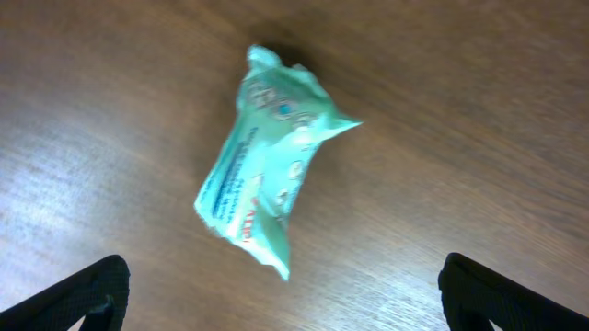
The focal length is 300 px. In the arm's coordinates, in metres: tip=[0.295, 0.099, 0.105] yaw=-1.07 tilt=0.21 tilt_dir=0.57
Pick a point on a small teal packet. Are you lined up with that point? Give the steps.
Small teal packet: at (289, 116)
Spot straight below the gripper: (295, 183)
Error right in the picture ≈ -0.004 m
Error up in the picture ≈ 0.043 m
Picture right, in the arm's axes = (cos(yaw), sin(yaw)) = (cos(-1.07), sin(-1.07)) = (0.480, -0.877)
Picture up, in the arm's axes = (-sin(yaw), cos(yaw)) = (0.877, 0.480)
Move = error right · picture right + error up · picture up = -0.004 · (0.480, -0.877) + 0.043 · (0.877, 0.480) = (0.036, 0.024) m
New position = tip + move = (0.295, 0.099) + (0.036, 0.024) = (0.331, 0.123) m
Distance to move = √(0.036² + 0.024²) = 0.043 m
Lined up (within 0.02 m)? 0.043 ≥ 0.02, so no
